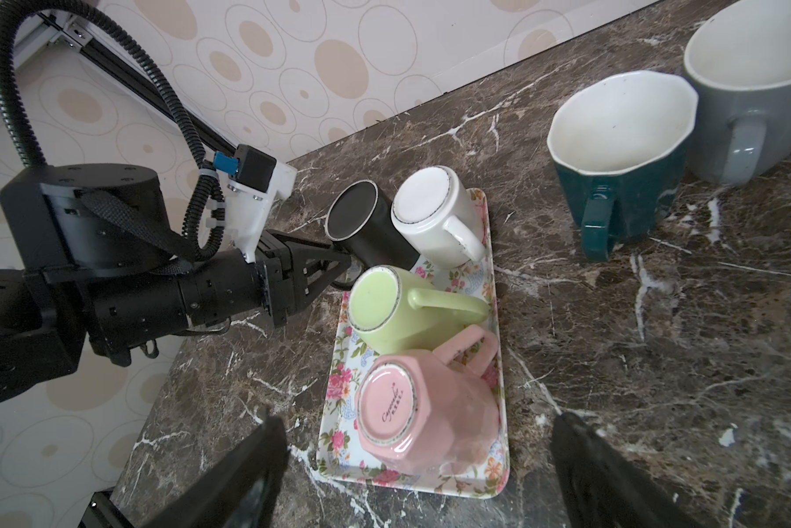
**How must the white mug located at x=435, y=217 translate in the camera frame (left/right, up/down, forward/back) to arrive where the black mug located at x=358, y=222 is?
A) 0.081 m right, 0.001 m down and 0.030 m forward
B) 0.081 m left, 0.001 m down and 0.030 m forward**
B

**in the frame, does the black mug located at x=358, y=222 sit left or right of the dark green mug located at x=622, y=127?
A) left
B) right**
A

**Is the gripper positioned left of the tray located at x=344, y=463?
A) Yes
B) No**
B

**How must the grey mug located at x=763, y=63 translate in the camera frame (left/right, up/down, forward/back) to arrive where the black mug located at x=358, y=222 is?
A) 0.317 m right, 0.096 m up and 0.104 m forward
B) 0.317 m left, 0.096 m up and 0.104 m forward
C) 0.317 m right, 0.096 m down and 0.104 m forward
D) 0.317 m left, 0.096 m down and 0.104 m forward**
D

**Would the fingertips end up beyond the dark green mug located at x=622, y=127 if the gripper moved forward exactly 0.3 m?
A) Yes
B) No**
A

